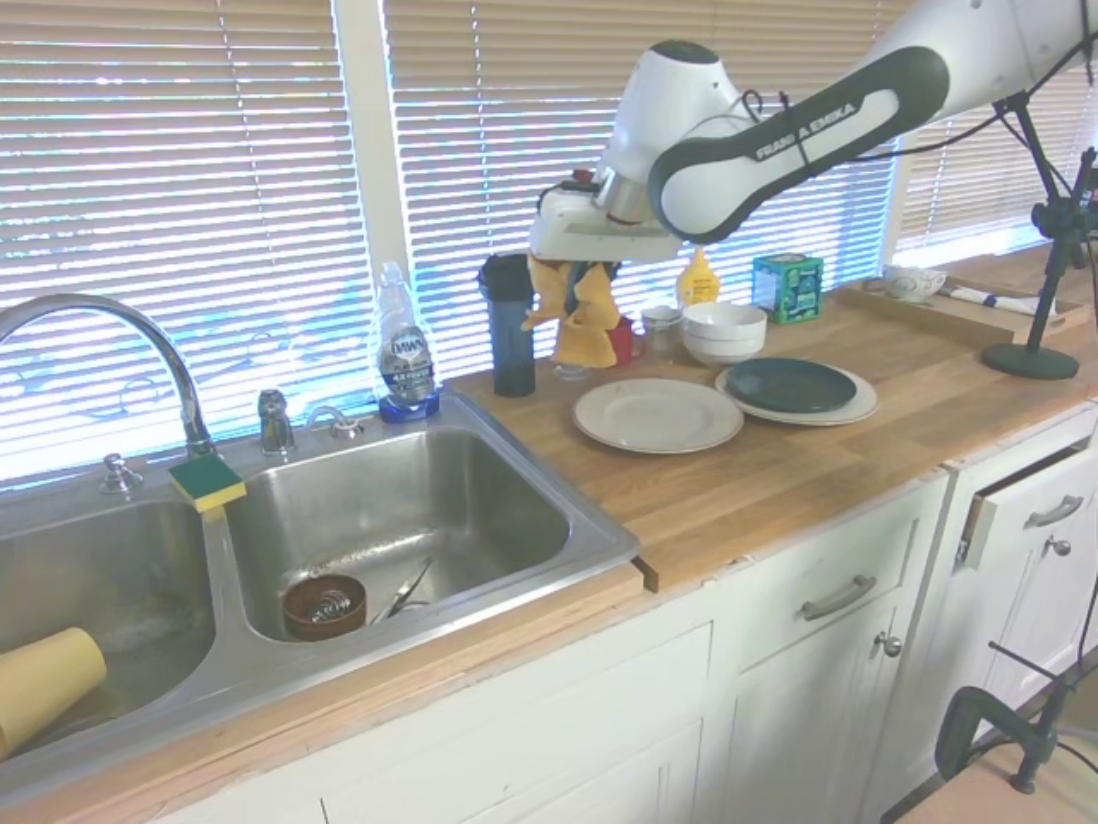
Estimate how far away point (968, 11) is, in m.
0.52
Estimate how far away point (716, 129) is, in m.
0.65
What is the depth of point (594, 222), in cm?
79.3
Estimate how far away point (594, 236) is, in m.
0.81
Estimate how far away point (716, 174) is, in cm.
61.0
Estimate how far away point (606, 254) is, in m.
0.83
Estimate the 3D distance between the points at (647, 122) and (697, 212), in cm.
12.8
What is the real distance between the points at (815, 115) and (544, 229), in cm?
31.4
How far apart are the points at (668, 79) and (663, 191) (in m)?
0.12
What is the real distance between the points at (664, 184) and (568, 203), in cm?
15.4
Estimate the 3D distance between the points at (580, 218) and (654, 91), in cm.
15.9
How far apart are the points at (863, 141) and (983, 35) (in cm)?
10.5
